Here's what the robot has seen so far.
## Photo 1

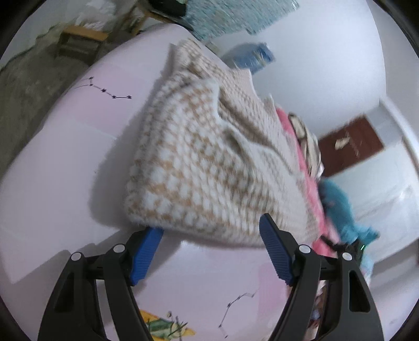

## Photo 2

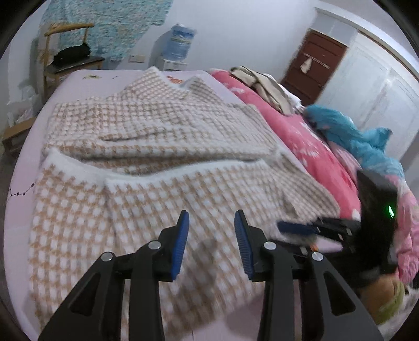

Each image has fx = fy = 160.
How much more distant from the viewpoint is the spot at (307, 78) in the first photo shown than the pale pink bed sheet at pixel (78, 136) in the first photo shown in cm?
141.0 cm.
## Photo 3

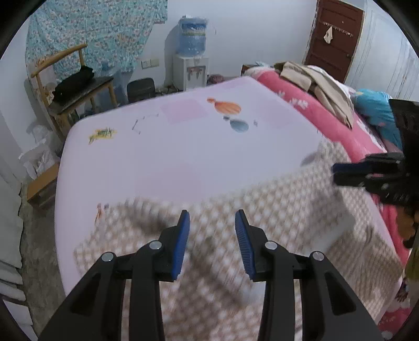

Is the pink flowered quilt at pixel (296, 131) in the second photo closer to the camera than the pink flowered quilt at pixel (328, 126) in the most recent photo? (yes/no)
No.
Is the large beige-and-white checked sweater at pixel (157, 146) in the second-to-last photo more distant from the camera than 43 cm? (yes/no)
No.
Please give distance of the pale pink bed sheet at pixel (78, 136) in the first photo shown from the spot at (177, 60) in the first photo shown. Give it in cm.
18.6 cm.
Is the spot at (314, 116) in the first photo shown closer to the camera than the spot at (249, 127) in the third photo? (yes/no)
No.
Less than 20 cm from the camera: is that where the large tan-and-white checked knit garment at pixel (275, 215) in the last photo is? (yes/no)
Yes.
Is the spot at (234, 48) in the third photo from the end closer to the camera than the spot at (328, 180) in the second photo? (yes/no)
No.
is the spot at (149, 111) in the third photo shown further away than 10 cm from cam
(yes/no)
Yes.
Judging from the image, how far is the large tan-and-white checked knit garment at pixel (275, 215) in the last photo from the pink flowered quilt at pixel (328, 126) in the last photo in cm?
34.3 cm.
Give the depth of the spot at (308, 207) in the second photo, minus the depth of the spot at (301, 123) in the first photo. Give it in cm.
-45.8 cm.
